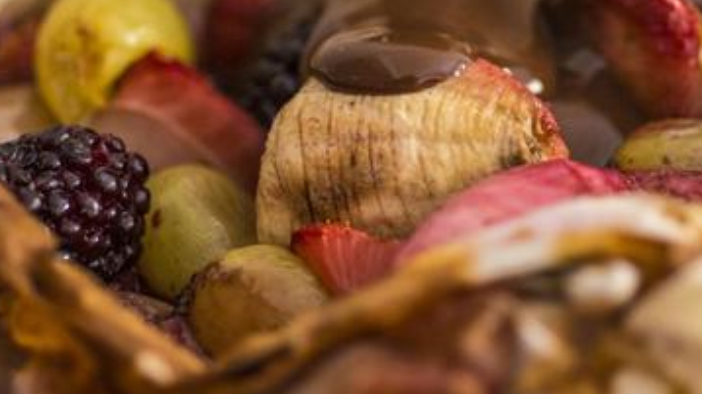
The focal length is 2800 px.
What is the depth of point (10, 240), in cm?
32.6
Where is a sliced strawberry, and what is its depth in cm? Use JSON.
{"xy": [512, 200], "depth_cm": 32.8}
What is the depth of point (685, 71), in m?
0.367
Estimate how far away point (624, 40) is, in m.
0.371
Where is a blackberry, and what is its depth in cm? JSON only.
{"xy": [79, 193], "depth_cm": 34.6}
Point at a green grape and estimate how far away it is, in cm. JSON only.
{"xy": [102, 42], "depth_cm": 38.8}
